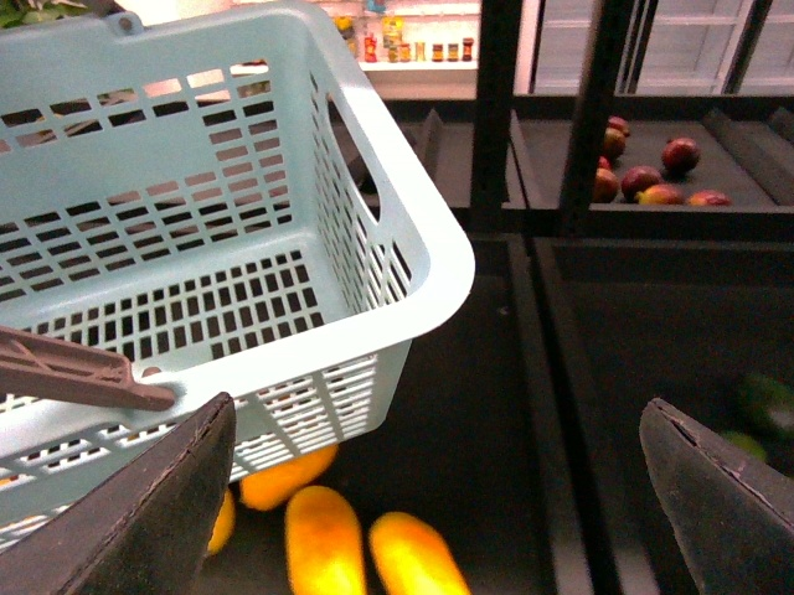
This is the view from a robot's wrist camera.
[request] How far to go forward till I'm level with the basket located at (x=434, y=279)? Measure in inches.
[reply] 3.7 inches ahead.
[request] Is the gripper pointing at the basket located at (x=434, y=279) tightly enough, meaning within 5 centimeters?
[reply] Yep
